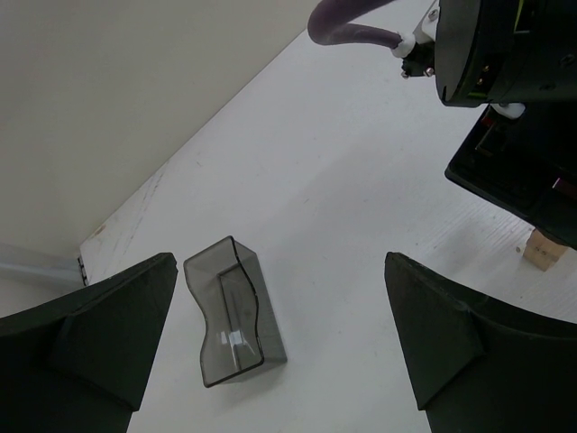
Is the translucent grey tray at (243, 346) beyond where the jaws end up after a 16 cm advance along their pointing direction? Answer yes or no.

No.

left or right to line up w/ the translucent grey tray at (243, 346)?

Left!

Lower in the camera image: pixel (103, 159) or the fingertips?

The fingertips.

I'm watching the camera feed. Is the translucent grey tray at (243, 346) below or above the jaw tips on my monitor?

Below.

